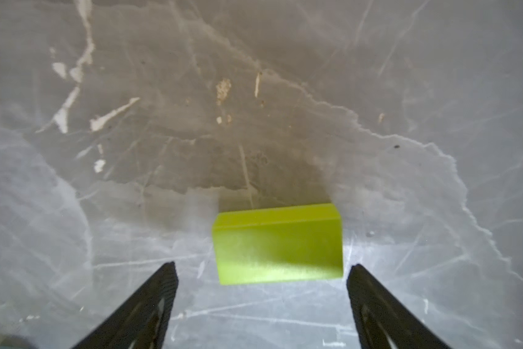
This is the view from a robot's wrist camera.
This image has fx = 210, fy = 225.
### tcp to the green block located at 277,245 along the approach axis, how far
0.7cm

